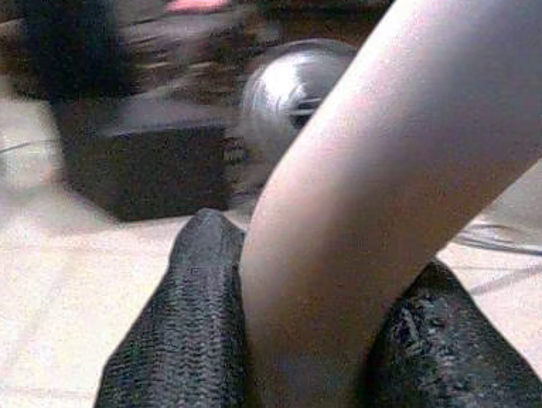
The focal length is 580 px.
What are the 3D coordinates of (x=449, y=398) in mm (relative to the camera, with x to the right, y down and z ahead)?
(18, 19, 58)

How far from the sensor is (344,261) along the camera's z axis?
6.7 centimetres

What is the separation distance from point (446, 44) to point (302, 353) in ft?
0.13

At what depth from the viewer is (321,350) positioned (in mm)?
71

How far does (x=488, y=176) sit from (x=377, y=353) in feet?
0.08

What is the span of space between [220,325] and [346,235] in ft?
0.06

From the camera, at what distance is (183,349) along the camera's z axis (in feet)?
0.20

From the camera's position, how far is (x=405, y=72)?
0.209ft

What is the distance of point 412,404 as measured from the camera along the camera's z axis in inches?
2.45

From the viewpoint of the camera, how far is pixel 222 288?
7.3 cm

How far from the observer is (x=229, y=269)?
0.260 ft

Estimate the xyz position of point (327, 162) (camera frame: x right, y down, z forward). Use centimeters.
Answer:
(0.7, -0.5, 6.8)

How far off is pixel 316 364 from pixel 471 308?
2.2 cm

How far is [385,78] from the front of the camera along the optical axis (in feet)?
0.21

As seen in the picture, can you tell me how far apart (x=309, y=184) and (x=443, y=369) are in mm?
25

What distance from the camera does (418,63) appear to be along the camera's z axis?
63 millimetres

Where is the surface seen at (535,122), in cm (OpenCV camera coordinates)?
(2.9, -0.9, 6.3)
